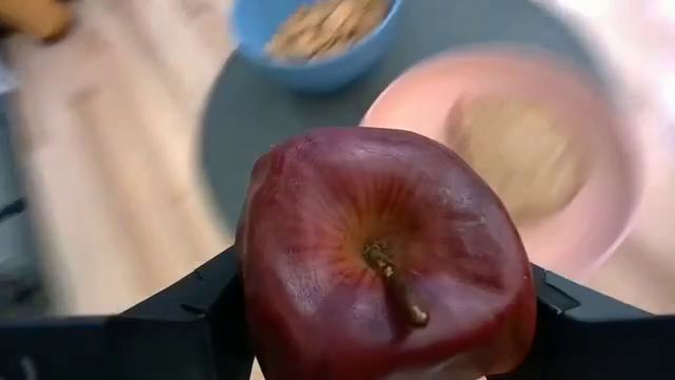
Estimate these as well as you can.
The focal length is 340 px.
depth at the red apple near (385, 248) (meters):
0.07
